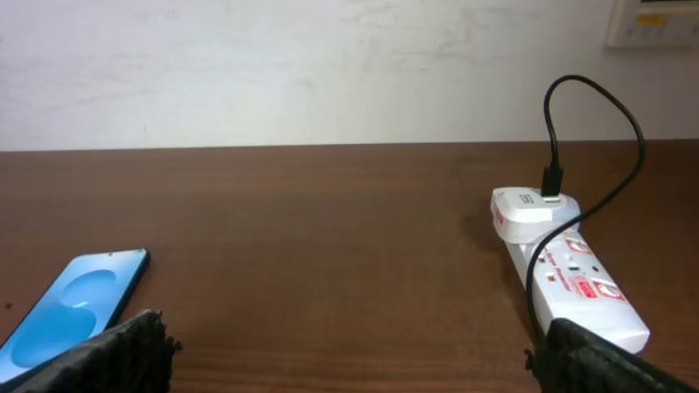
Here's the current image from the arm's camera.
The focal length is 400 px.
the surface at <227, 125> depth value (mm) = 623
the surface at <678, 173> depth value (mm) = 504
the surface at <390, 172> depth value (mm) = 539
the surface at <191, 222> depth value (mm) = 453
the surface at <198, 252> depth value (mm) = 405
